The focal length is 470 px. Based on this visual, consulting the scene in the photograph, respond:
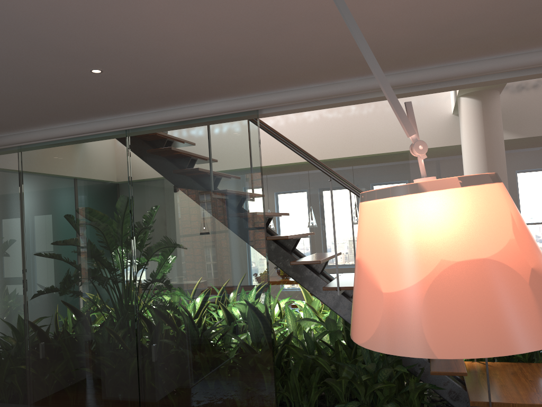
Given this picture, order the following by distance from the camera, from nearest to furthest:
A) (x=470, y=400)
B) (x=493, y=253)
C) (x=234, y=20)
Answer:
(x=493, y=253)
(x=234, y=20)
(x=470, y=400)

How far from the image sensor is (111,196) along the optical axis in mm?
3119

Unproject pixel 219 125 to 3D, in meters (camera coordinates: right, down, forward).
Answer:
(-0.32, -0.48, 2.89)

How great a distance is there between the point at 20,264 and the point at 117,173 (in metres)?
1.05

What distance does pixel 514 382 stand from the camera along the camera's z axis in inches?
113

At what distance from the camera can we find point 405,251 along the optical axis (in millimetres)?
677

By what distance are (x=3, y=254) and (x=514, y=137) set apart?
4.52m

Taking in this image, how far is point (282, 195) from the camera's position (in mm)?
5334

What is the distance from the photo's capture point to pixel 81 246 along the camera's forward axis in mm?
3183

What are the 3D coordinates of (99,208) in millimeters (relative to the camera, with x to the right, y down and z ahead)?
(-1152, 34, 3148)

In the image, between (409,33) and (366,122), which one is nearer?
(409,33)

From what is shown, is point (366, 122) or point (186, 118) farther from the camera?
point (366, 122)

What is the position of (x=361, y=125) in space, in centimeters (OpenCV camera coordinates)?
(95, -82, 493)

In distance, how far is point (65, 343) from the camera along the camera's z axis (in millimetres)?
3200

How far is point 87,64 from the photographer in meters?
2.08

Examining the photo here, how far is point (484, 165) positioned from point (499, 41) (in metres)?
1.86

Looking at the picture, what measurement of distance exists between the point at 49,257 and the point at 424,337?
316 centimetres

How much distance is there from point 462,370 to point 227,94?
2.07 metres

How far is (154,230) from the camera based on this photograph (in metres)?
3.01

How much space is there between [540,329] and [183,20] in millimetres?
1531

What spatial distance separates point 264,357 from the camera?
276cm

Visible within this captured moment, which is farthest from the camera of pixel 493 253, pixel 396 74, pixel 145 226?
pixel 145 226

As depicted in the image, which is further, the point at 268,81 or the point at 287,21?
the point at 268,81
